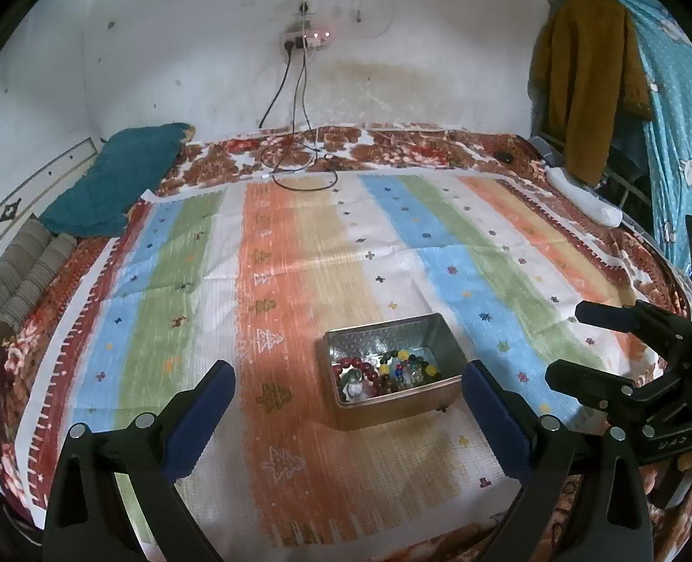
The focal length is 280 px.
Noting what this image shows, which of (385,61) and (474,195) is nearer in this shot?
(474,195)

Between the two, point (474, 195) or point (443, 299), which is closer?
point (443, 299)

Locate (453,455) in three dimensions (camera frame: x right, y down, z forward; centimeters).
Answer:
(11.3, 18.3, 23.8)

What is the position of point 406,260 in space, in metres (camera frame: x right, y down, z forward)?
(0.108, -0.038, 0.497)

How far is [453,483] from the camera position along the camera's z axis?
0.213m

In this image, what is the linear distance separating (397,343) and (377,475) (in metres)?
0.166

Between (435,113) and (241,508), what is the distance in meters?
1.403

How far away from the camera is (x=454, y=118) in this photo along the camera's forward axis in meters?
1.084

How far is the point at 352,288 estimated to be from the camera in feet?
1.483

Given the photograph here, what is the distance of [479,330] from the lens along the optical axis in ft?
1.271

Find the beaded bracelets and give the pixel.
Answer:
(389, 373)

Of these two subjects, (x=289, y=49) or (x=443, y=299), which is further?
(x=289, y=49)

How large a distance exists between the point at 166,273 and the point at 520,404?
56.2cm

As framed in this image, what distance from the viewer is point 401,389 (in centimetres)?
31.2

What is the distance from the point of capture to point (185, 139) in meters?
0.905

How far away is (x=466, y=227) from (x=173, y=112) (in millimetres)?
1167

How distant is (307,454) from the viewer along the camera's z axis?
9.76 inches

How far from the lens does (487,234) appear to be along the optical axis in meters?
0.606

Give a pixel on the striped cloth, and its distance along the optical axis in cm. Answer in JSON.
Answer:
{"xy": [297, 267], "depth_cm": 48.4}
